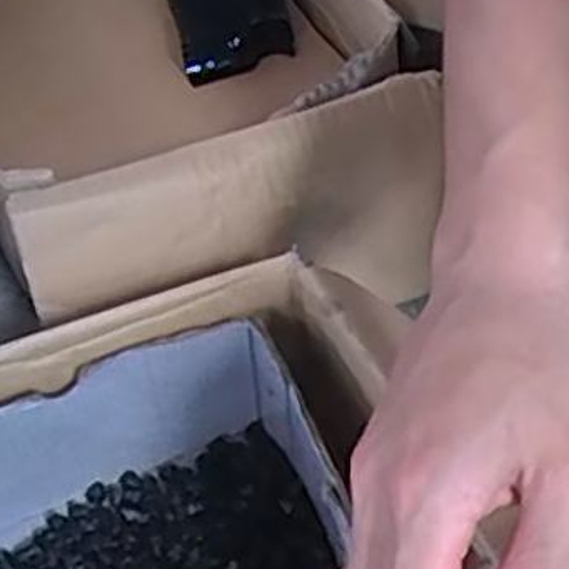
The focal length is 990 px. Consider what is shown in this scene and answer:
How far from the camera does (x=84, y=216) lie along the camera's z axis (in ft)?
1.78

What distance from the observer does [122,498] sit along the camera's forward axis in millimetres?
549

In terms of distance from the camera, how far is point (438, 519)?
294 mm

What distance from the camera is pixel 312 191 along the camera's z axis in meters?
0.57

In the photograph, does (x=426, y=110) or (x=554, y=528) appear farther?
(x=426, y=110)

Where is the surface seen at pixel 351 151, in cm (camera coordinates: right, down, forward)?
(3.9, -7.8, 57.3)

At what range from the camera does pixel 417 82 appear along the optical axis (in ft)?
1.90

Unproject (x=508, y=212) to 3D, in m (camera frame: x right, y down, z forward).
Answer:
(0.078, -0.025, 0.342)

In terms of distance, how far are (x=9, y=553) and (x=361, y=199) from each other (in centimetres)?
26.8

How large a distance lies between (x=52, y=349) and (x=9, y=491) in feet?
0.29

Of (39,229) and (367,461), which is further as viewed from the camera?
(39,229)

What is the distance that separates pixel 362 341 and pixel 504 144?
134 millimetres

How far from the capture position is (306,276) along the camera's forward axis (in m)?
0.49

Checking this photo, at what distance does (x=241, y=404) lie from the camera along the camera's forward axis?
0.56 meters

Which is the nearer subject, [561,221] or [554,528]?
[554,528]

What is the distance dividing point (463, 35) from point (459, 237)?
0.10m

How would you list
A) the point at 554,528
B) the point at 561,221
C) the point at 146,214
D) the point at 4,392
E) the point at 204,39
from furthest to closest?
the point at 204,39
the point at 146,214
the point at 4,392
the point at 561,221
the point at 554,528

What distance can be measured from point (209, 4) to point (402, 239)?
0.28m

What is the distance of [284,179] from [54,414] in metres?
0.18

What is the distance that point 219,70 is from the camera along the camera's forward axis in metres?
0.73

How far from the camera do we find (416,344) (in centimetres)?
33.8

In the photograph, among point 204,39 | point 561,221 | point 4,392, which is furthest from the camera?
point 204,39

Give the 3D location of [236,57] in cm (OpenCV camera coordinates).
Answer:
(-3.5, -16.7, 72.8)
